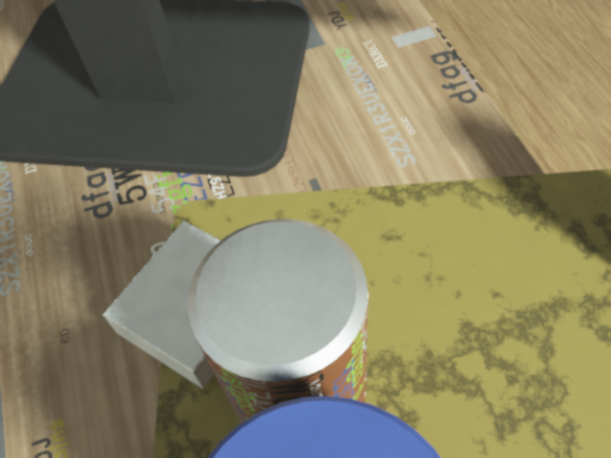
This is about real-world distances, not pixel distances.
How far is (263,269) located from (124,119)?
9.75 inches

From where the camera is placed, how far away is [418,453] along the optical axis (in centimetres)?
17.2

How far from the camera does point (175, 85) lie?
0.436m

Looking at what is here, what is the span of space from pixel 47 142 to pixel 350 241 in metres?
0.219

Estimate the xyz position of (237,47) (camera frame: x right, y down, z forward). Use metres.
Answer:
(-0.051, -0.135, 0.467)

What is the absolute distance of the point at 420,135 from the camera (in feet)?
1.378

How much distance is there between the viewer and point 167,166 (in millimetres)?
410

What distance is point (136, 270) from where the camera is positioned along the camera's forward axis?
0.378m

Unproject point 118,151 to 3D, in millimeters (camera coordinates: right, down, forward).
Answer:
(-124, -52, 418)

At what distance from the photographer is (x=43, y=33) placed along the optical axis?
0.491 metres

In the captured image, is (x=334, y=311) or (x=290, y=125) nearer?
(x=334, y=311)

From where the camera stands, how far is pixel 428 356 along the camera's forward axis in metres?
0.335

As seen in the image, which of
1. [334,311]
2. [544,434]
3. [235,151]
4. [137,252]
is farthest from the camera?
[235,151]

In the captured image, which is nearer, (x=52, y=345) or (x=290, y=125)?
(x=52, y=345)

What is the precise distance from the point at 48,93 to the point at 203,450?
0.285m

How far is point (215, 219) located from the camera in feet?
1.293

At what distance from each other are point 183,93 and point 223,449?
1.040 feet
